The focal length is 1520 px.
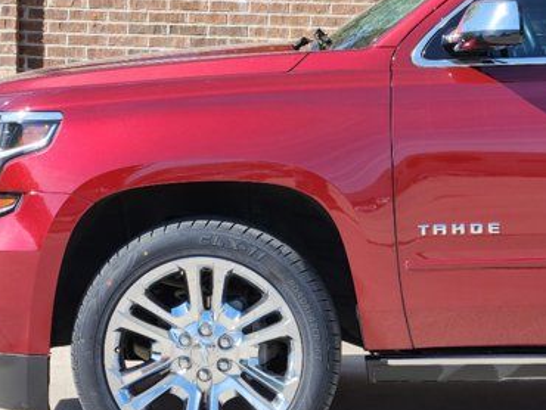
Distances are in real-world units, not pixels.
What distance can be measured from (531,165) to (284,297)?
918mm

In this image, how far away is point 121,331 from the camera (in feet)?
16.6

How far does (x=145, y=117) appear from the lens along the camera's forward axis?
497 centimetres

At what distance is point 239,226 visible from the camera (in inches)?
199

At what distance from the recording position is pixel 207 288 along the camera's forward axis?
16.8 ft

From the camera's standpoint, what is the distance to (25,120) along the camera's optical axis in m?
5.04

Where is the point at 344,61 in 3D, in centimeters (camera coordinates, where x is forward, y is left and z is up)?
(505, -24, 48)

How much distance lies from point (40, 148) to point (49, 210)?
21 cm

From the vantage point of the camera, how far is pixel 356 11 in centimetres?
1092

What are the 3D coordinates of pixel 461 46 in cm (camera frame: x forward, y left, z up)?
(496, -62, 52)

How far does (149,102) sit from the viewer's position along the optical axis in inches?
196

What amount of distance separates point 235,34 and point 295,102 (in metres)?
5.99

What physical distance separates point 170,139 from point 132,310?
60 cm

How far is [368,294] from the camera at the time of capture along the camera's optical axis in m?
4.98

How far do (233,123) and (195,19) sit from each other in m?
6.06

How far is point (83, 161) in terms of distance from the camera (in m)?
4.99

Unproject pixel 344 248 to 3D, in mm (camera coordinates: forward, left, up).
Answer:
(5048, -238, -145)

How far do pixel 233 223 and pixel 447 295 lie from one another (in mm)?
749
